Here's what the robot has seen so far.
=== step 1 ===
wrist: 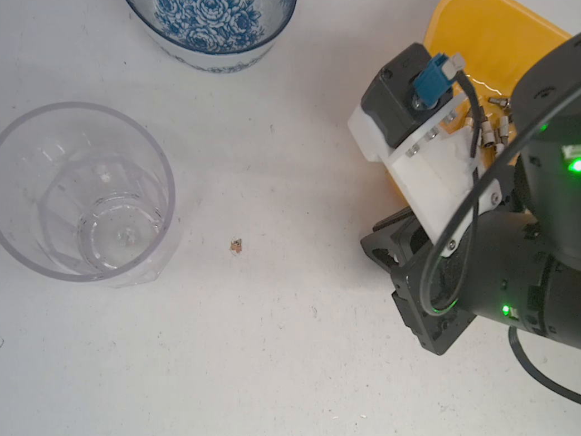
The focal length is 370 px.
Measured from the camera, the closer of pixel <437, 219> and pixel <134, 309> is pixel <437, 219>.
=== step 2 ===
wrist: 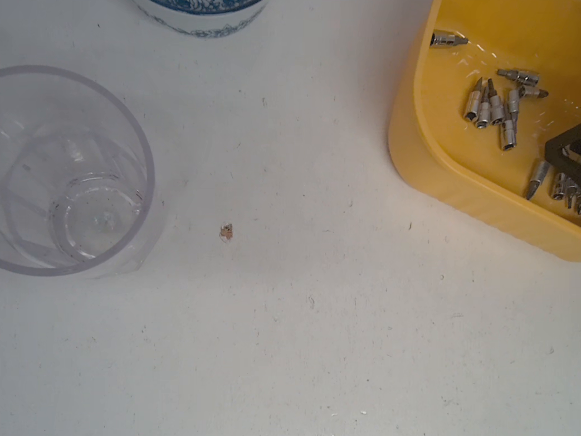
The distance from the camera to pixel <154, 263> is 0.245 m.
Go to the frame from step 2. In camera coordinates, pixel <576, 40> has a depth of 0.340 m.
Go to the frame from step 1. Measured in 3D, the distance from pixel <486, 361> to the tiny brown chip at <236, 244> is 0.237 m.
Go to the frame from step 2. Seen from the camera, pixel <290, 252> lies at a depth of 0.273 m.
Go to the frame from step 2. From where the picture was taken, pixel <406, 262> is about 0.299 m away.
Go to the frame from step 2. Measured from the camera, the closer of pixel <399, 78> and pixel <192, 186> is pixel <192, 186>.
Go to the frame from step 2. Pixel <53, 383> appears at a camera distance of 0.213 m.
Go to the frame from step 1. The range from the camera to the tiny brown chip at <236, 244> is 0.284 m.
